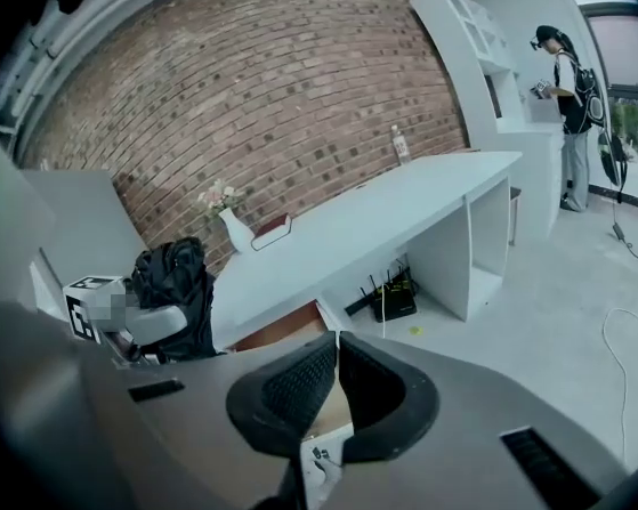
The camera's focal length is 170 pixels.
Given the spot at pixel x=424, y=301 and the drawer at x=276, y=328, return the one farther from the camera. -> the spot at pixel x=424, y=301
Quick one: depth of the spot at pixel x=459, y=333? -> 65.9 cm
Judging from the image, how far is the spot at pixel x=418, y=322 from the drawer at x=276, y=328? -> 76.7 cm
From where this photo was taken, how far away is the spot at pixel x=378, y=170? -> 87.7 cm
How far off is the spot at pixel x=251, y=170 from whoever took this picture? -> 75.4 cm
